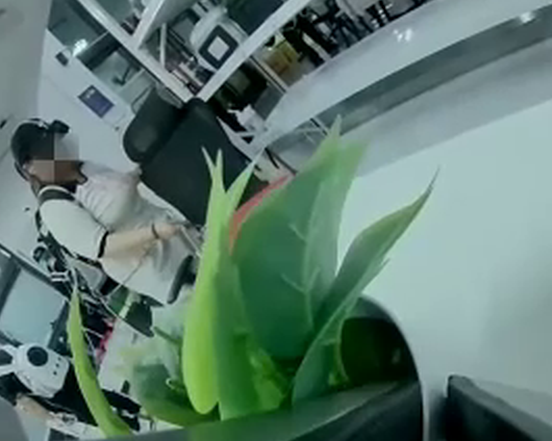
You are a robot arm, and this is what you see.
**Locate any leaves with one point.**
column 253, row 283

